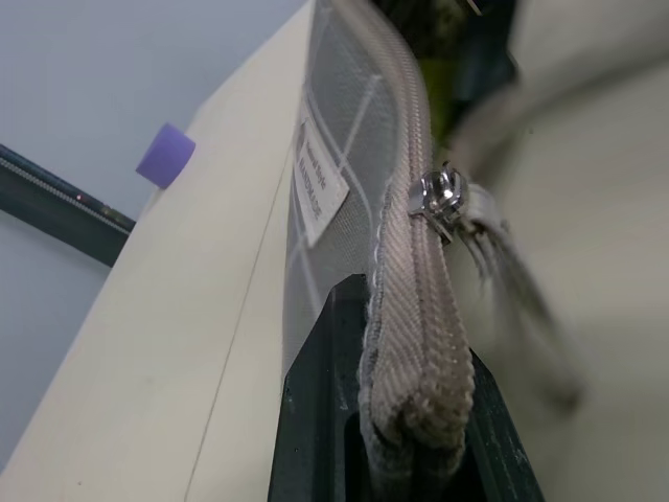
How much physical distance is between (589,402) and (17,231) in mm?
947

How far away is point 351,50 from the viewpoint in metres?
0.110

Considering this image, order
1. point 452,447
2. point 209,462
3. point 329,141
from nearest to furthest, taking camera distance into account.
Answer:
point 452,447
point 329,141
point 209,462

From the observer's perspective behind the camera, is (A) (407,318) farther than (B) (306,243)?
No

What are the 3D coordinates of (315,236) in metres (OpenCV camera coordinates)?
(-0.006, -0.005, 0.129)

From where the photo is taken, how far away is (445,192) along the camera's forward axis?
70 millimetres

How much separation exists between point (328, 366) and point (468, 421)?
0.073 feet

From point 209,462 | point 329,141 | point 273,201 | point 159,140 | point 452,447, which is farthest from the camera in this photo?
point 159,140

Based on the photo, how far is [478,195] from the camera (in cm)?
7.3

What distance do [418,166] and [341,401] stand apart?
0.145ft

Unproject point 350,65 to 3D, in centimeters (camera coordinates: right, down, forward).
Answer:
(0.5, -5.1, 11.1)

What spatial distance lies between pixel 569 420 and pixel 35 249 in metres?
0.931

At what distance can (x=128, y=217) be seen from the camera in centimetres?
86.5

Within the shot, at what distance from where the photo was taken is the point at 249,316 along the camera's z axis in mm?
251

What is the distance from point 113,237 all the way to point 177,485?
732mm

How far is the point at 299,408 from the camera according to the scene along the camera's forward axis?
0.063 metres

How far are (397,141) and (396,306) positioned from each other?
38mm

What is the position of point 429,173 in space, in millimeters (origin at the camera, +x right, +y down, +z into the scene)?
(17, -14, 75)

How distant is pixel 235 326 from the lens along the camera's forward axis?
0.256 metres

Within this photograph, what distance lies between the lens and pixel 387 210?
73 mm

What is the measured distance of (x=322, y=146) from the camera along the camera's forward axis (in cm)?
12.8

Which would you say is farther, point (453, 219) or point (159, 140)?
point (159, 140)

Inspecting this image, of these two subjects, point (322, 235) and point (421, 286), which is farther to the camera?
point (322, 235)
